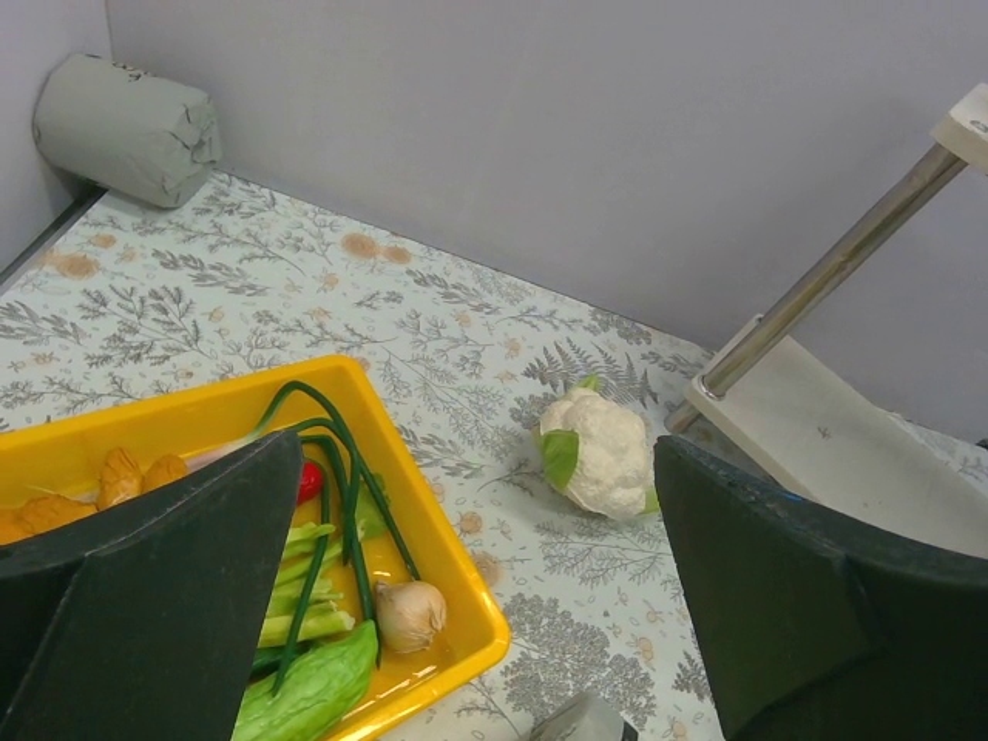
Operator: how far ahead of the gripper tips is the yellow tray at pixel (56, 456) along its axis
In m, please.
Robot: 0.111 meters
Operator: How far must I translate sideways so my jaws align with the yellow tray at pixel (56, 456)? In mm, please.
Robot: Left 257 millimeters
